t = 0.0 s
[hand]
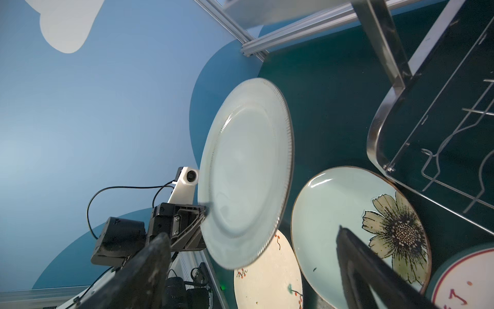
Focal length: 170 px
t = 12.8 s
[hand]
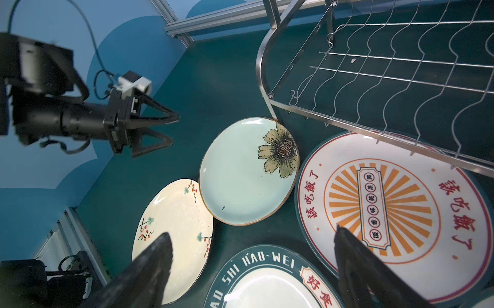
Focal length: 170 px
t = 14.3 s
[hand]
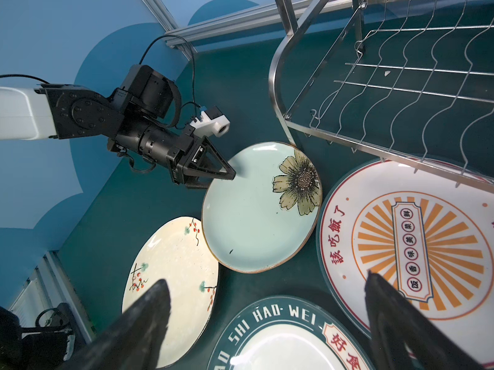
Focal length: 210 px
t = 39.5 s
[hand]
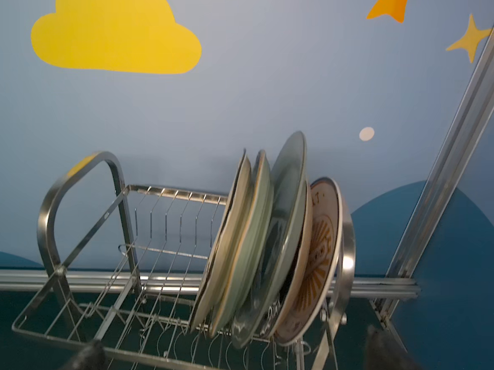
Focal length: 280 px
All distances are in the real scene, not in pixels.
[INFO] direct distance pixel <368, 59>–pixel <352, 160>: 167 millimeters.
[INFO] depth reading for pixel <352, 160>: 551 millimeters.
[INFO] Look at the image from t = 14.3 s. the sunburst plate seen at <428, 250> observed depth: 214 millimeters.
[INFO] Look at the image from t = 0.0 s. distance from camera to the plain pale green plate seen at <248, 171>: 215 millimeters.
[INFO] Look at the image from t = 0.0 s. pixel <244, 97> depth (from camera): 239 millimeters.
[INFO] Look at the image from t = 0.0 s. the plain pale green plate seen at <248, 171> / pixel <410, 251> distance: 230 millimeters.
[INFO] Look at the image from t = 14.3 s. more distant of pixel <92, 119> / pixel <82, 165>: Pixel <82, 165>.
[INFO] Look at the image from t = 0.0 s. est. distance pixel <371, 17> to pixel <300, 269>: 347 millimeters.
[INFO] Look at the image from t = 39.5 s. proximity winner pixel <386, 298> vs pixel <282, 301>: Pixel <282, 301>.
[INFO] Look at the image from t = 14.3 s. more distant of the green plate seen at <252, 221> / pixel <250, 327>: The green plate seen at <252, 221>.
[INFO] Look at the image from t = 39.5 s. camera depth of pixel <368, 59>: 465 millimeters.
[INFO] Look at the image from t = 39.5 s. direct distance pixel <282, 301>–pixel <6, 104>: 532 millimeters.
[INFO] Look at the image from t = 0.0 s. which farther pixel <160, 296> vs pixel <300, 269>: Pixel <300, 269>.
